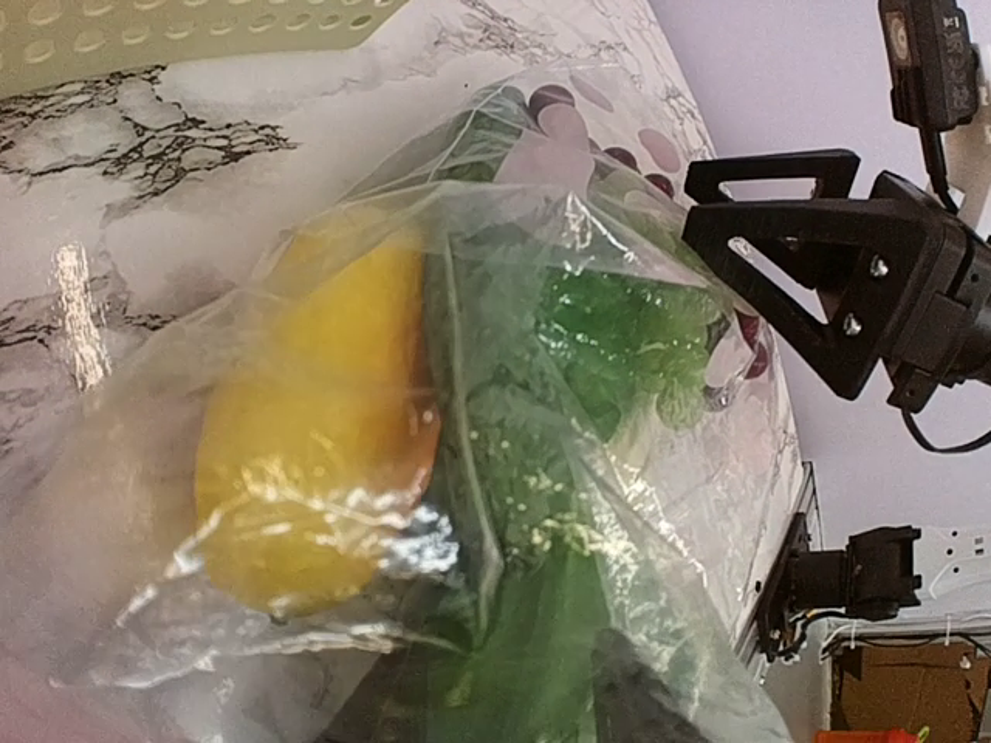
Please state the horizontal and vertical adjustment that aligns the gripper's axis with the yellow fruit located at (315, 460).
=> To line the gripper up with the yellow fruit located at (315, 460) in its own frame, it should move 3.9 centimeters to the left and 3.3 centimeters up.
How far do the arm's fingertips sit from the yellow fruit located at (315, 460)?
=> The yellow fruit located at (315, 460) sits 5.4 centimeters from the gripper's fingertips.
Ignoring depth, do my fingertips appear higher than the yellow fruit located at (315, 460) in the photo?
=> No.
